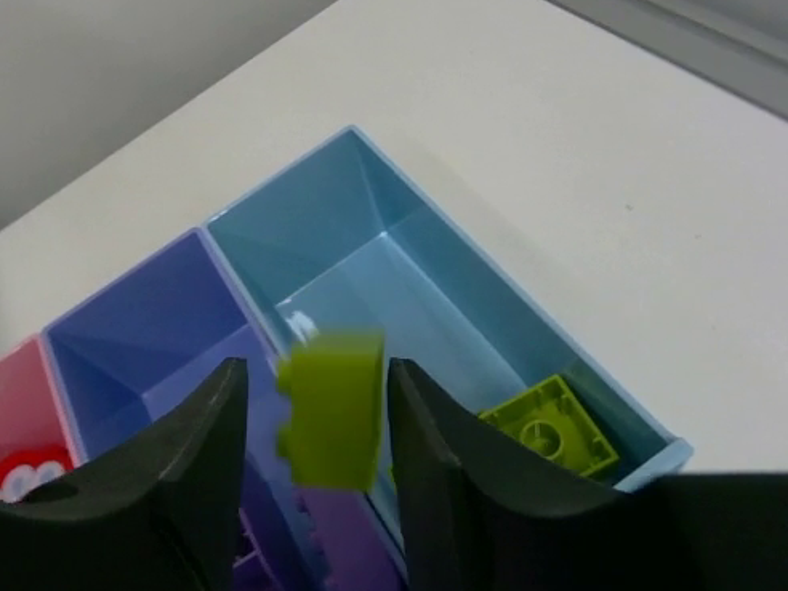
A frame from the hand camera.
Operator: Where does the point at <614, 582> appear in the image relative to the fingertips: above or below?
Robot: In the image, the point at <614, 582> is below the fingertips.
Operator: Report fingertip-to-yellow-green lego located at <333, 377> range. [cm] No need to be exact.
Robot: About 1 centimeter.
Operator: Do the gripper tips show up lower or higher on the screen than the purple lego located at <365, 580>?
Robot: The gripper tips are higher in the picture.
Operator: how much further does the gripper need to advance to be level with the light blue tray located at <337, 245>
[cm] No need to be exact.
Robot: 12 centimeters in the pointing direction.
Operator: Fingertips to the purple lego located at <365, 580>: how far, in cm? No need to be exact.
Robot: About 9 centimeters straight-line.
